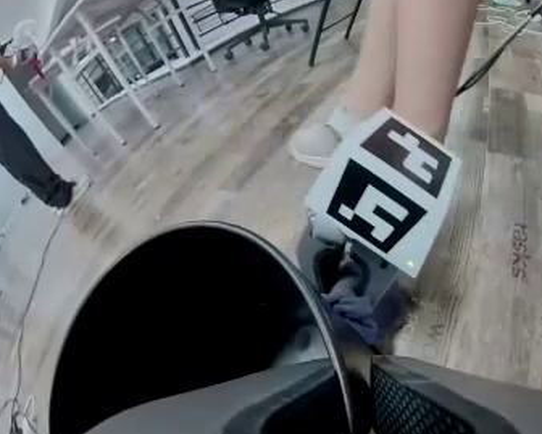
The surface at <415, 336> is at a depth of 0.247 m.
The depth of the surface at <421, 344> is 0.237 m.
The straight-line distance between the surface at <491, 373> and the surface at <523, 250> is 0.192 m.
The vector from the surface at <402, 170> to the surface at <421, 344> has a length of 0.252 m.
